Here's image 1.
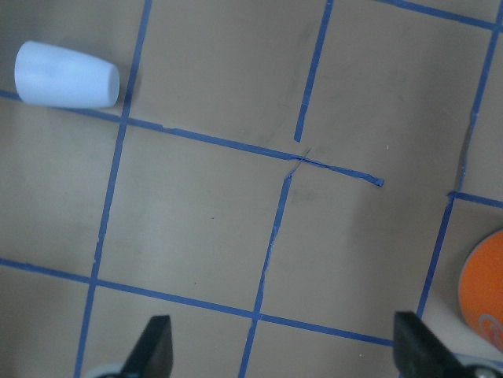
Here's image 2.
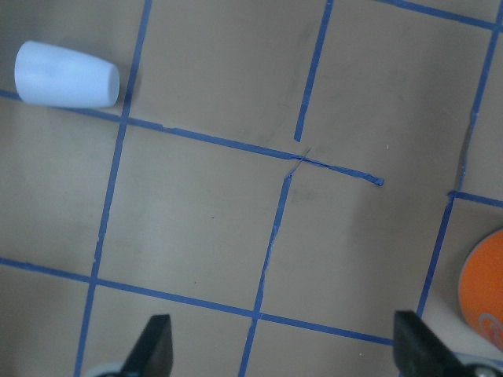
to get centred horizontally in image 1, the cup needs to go right.
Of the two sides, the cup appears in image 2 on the left.
